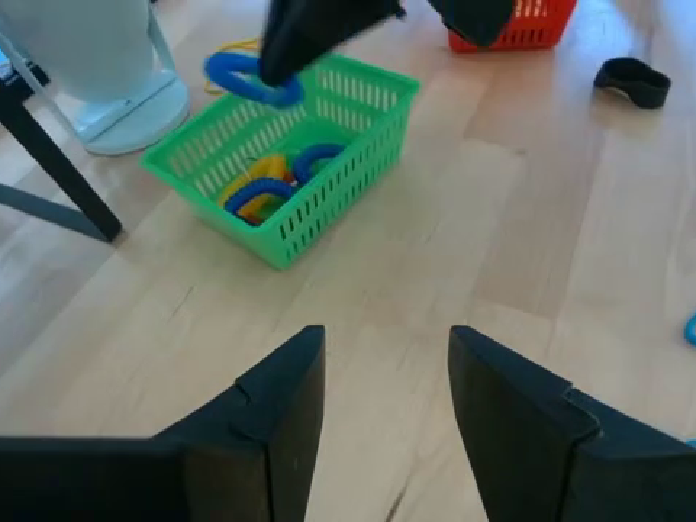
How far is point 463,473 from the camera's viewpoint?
213mm

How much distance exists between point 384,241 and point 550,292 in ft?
0.334

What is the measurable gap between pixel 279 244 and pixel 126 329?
111mm

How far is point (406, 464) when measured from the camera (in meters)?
0.218

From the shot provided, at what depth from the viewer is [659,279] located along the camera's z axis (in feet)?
0.853

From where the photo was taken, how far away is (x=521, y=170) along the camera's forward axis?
0.324 metres

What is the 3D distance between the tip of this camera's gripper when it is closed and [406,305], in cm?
16.3

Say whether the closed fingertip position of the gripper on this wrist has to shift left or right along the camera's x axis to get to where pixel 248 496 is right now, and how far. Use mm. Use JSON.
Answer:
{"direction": "left", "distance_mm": 19}

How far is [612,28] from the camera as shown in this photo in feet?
1.354

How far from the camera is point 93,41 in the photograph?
0.321 meters

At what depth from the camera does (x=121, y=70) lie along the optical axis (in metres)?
0.369

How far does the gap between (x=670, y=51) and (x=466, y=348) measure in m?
0.419

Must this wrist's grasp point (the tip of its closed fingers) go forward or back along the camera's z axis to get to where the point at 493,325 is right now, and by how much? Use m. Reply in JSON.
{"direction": "forward", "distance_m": 0.147}

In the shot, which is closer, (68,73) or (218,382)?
(218,382)

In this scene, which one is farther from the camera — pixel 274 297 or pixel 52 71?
pixel 52 71

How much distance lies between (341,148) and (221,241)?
10.7 centimetres

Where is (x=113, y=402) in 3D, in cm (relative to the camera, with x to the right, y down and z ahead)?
(-13.0, 7.8, 25.6)

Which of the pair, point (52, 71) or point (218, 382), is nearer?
point (218, 382)

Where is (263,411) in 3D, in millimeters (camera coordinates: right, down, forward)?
(-12, 21, 65)

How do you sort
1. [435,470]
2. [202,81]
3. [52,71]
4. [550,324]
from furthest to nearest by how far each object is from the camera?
[202,81] > [52,71] > [550,324] > [435,470]

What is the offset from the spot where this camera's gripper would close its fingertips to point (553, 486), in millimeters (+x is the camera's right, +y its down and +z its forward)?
(19, 10, -47)

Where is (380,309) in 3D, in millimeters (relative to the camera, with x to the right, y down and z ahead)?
(19, 28, 272)

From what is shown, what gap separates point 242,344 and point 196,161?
133 millimetres

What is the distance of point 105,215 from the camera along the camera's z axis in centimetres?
31.7

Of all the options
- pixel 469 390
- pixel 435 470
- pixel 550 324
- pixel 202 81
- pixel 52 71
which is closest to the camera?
pixel 469 390

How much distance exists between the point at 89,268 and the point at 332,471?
0.219 metres

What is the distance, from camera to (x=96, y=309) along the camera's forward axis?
297mm
